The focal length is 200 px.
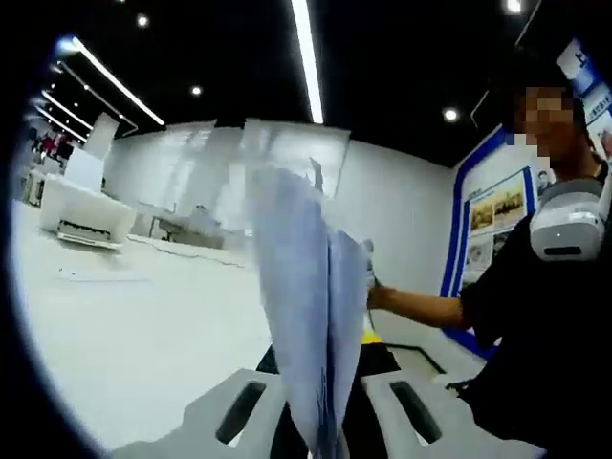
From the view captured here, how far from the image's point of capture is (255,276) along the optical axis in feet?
3.027

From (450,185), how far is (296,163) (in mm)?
2209

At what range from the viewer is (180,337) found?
8.25 inches

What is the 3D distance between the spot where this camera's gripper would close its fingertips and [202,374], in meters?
0.185

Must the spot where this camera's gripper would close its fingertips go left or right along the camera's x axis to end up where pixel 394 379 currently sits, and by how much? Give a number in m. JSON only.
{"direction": "right", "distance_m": 0.027}

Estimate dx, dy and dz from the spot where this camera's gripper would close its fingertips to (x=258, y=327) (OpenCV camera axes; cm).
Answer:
(-12.9, 15.1, 24.1)

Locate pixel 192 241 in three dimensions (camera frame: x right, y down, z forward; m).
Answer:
(-1.637, 0.149, 2.160)

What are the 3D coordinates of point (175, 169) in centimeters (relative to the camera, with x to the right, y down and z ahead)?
(-261.8, -106.3, 276.8)

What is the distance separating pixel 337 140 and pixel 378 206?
3.739 ft

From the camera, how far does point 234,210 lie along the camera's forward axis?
258.7 cm

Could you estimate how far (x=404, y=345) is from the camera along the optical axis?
2124 millimetres

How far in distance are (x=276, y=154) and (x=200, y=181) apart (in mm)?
1309

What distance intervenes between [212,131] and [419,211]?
3.561 metres

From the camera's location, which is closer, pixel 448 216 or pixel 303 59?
pixel 303 59

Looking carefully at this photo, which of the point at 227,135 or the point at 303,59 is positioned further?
the point at 227,135

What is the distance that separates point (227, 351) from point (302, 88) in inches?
112.67

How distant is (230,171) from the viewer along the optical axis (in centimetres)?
269.9

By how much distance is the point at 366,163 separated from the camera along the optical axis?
2.562 metres

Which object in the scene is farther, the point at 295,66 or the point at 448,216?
the point at 448,216

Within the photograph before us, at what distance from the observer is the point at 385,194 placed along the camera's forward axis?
246.0 cm

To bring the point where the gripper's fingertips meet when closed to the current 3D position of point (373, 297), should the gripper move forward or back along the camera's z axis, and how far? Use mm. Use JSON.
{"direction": "forward", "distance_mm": 292}

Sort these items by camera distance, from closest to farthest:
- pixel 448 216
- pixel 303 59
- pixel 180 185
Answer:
1. pixel 303 59
2. pixel 448 216
3. pixel 180 185

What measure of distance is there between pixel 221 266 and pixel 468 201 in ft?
8.098

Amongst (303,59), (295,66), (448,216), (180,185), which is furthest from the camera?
(180,185)

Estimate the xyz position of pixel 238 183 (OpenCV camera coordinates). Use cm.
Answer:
(-120.2, -66.4, 265.9)

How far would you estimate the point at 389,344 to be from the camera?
2.151 meters

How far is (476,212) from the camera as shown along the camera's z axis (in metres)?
1.694
